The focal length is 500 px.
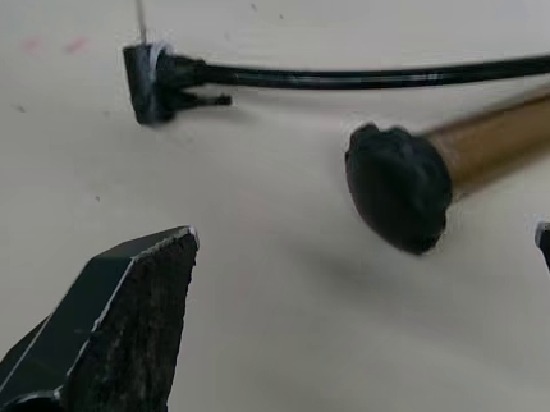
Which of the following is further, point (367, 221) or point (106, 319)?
point (367, 221)

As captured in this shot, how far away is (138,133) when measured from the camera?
19.3 cm

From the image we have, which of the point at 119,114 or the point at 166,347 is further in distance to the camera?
the point at 119,114

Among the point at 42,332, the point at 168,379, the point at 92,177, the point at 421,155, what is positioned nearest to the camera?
the point at 42,332

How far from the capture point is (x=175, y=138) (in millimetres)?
192

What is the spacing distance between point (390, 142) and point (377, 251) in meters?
0.036

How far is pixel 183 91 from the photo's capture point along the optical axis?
0.197 m

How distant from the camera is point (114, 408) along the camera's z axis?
6.5cm

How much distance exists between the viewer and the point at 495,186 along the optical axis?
0.580 feet

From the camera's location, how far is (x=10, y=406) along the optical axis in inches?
2.21

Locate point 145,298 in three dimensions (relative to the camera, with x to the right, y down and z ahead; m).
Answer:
(-0.019, 0.014, 0.076)

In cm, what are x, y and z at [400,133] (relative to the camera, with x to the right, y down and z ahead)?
(3.9, -2.3, 15.3)

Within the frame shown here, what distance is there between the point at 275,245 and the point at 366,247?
0.030m

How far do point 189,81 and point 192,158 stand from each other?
2.9cm

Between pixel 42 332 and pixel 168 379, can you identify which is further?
pixel 168 379

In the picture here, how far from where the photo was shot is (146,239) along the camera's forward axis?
8.9cm

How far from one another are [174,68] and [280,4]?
0.252 feet

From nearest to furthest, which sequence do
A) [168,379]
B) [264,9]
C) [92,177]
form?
[168,379] < [92,177] < [264,9]

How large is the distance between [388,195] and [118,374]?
0.104 metres

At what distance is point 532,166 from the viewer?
0.183 m

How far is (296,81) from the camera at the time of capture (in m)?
0.191

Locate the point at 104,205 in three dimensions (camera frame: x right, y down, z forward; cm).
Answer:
(-5.7, 0.0, 17.4)

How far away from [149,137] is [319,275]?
0.279ft
